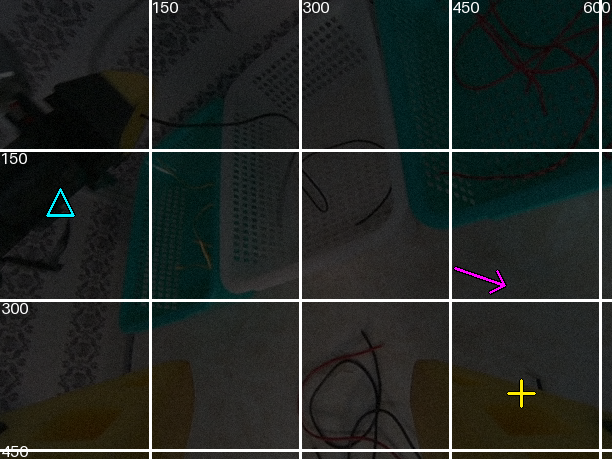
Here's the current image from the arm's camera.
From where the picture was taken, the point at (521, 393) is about 0.07 meters away.
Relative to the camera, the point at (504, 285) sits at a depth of 0.39 meters.
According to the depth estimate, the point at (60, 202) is 0.31 meters from the camera.
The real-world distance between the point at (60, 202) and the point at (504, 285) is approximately 0.39 meters.
